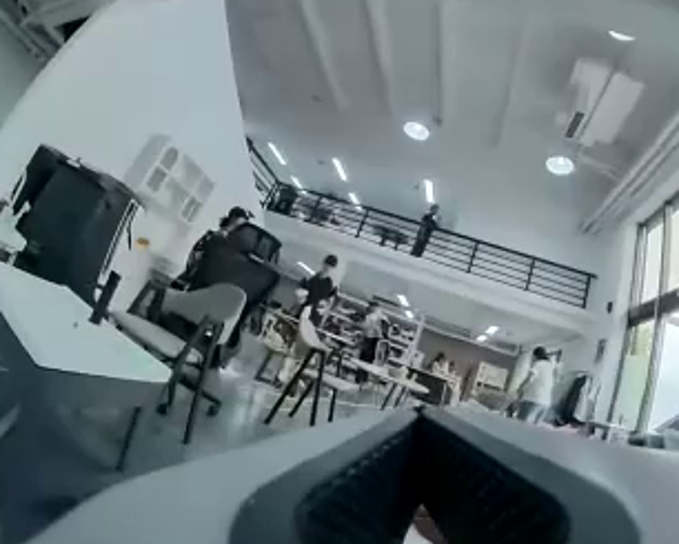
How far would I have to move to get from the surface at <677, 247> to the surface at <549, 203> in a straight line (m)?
roughly 2.812 metres
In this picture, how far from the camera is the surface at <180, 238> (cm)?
Close to 399.1 centimetres.
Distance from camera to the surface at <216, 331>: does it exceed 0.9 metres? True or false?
True
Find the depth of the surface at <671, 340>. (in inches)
It's 125.1 inches away.
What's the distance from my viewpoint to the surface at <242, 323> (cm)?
I'd say 210.7 centimetres.
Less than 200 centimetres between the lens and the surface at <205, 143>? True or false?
False
